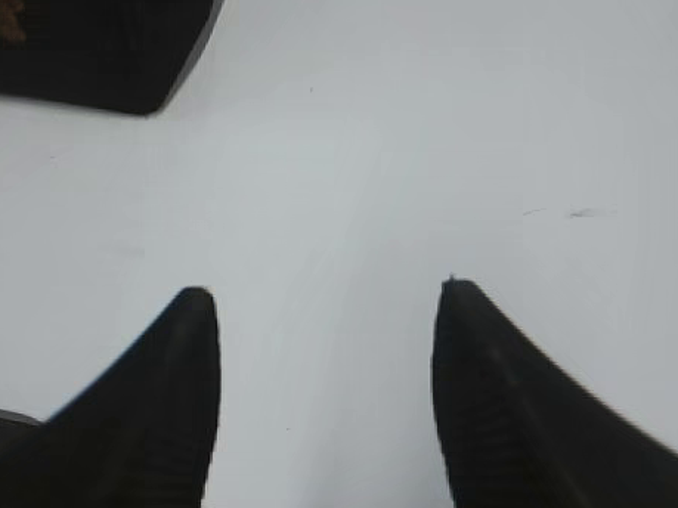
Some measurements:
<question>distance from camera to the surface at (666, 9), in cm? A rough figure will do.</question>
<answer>50</answer>
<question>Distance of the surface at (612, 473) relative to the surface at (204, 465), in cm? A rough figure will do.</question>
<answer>6</answer>
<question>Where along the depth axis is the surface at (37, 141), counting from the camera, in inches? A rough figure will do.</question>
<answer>17</answer>
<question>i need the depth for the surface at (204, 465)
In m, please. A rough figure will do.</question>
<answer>0.11</answer>
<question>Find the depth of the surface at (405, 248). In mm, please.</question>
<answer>402</answer>
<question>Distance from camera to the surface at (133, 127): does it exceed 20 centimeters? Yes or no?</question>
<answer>Yes</answer>
